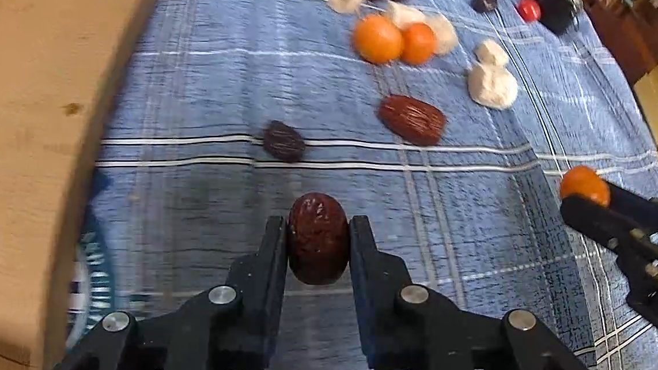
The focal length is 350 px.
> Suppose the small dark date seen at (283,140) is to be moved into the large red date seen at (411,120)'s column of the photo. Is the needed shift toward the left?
no
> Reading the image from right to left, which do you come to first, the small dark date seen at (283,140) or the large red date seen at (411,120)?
the large red date
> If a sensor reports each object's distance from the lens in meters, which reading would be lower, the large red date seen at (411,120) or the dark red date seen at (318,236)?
the dark red date
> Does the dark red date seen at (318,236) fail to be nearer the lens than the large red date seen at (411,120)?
no
